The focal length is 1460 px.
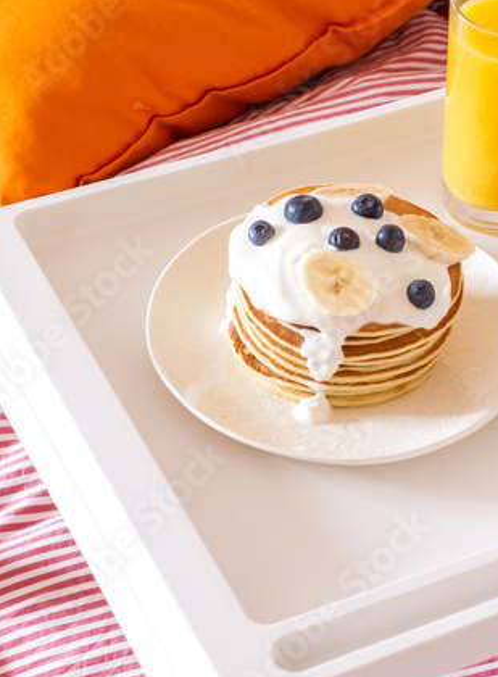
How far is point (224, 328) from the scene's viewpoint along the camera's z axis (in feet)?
2.93

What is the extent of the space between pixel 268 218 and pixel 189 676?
0.90ft

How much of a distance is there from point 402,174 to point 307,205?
0.20 meters

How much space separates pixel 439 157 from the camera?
3.43 feet

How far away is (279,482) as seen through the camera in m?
0.82

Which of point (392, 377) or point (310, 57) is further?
point (310, 57)

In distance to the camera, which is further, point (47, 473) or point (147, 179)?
point (147, 179)

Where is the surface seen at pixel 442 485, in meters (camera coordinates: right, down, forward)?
(0.11, 0.08, 0.82)

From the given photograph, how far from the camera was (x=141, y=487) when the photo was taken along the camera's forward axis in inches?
31.3

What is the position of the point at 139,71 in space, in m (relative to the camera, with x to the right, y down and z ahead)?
(-0.09, -0.22, 1.23)

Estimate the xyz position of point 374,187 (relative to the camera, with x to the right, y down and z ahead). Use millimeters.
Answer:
(78, -93, 907)

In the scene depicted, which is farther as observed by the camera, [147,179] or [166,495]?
[147,179]

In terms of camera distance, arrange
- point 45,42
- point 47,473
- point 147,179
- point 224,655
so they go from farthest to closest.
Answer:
point 45,42 → point 147,179 → point 47,473 → point 224,655

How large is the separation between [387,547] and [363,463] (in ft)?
0.17

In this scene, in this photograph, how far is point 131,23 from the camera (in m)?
1.23

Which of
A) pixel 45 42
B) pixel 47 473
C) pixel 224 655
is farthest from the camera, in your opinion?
pixel 45 42

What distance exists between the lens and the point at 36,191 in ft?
4.02

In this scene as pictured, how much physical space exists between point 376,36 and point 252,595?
70 centimetres

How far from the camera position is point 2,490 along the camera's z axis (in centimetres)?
114

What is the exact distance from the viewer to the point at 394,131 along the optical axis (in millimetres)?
1055

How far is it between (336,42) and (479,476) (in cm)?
58

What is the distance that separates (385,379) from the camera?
83 centimetres

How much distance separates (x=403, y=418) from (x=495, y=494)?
0.07 meters
